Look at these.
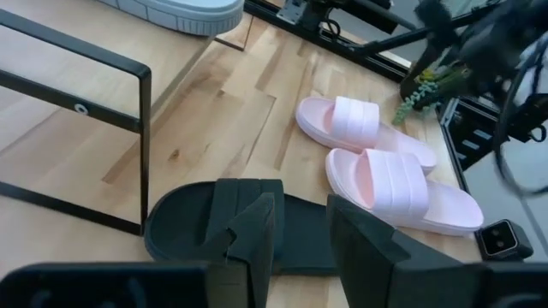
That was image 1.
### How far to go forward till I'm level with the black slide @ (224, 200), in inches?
5.2

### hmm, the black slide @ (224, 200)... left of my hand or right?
left

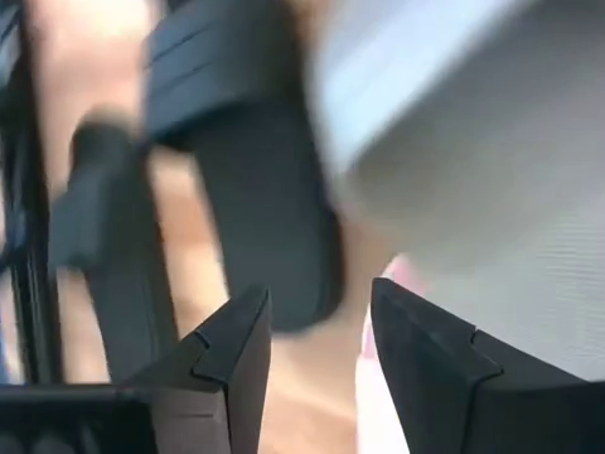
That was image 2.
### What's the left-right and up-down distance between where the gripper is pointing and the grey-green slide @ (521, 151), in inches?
2.3 to the right / 1.4 up

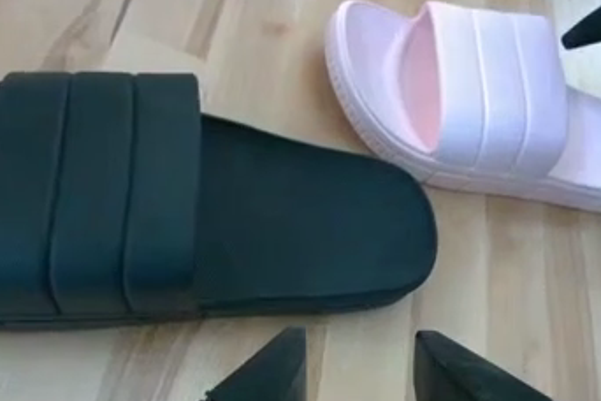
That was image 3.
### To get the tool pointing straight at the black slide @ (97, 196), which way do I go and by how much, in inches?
3.1 to the left / 0.4 up

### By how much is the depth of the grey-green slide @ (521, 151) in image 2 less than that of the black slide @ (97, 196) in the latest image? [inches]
2.3

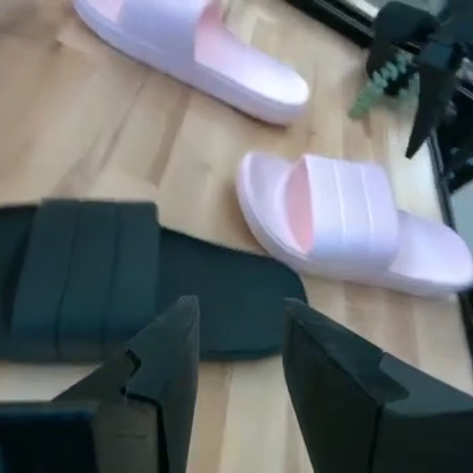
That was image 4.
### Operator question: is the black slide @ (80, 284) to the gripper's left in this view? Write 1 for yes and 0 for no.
1

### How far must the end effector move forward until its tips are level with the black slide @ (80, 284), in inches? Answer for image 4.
3.7

